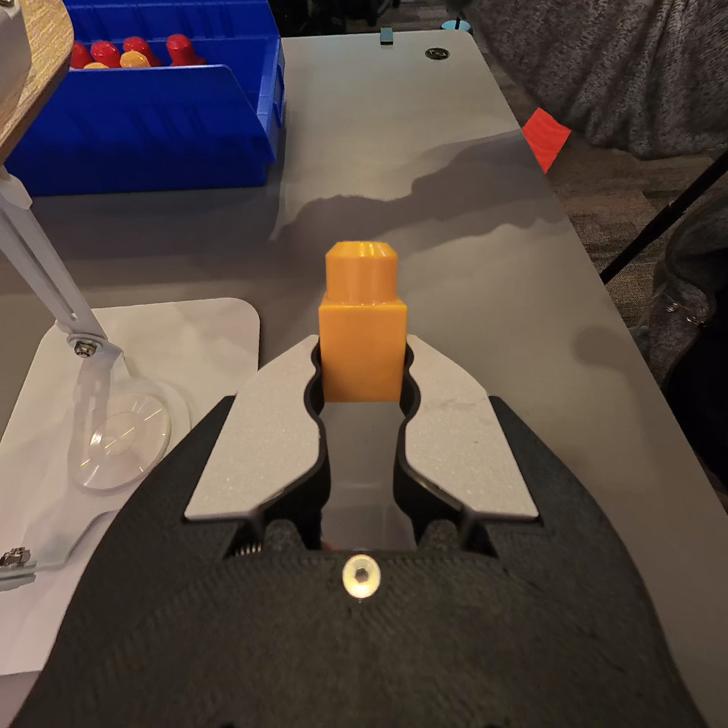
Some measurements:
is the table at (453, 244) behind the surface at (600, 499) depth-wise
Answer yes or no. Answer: yes
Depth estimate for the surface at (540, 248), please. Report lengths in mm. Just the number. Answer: 283
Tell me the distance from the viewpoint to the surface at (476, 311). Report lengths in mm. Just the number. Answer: 254
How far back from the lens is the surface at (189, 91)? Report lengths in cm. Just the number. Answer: 23
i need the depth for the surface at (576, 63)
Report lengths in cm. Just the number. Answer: 25
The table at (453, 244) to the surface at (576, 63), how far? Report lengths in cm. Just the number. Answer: 17
